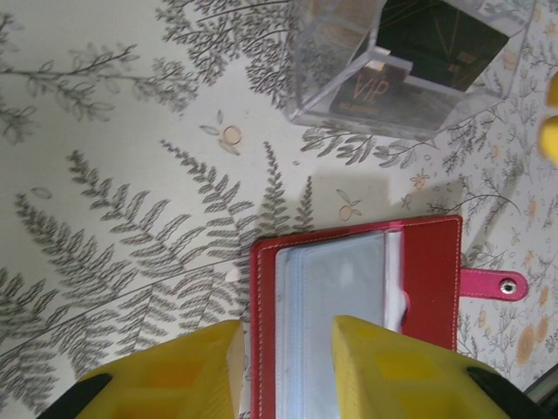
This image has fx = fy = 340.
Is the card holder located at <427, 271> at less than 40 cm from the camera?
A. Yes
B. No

A.

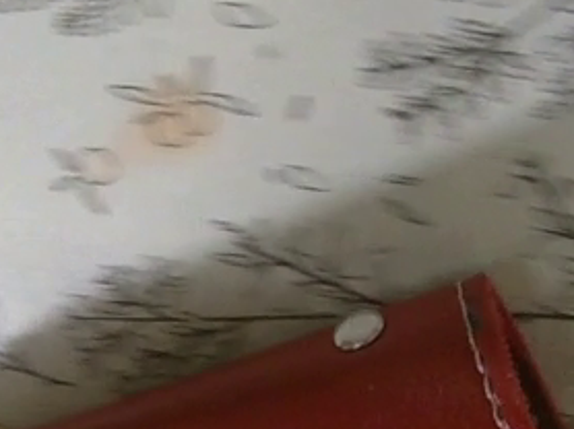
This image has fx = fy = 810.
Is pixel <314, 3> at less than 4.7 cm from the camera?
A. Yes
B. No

B.

